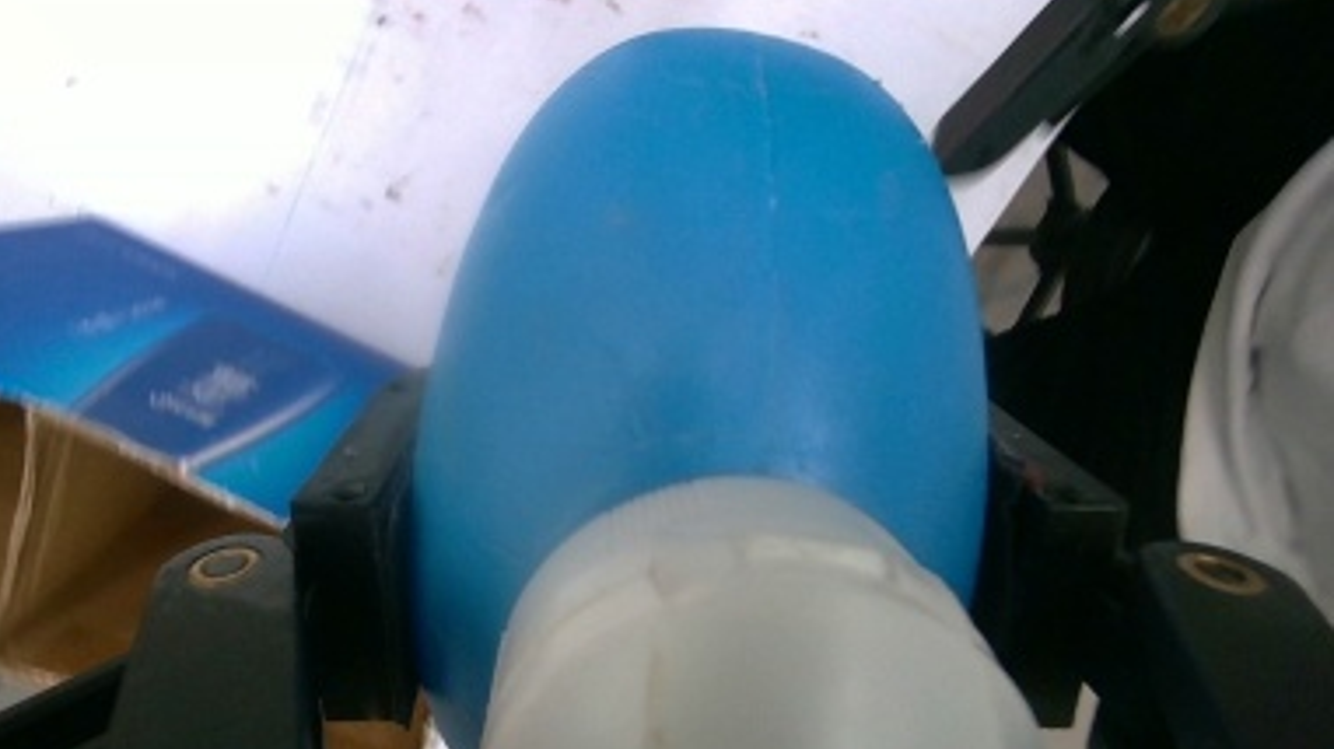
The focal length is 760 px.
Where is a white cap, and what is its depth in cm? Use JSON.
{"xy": [751, 659], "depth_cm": 4.8}
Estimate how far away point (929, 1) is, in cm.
33.3
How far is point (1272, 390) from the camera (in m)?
0.389
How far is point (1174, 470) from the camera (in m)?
0.432
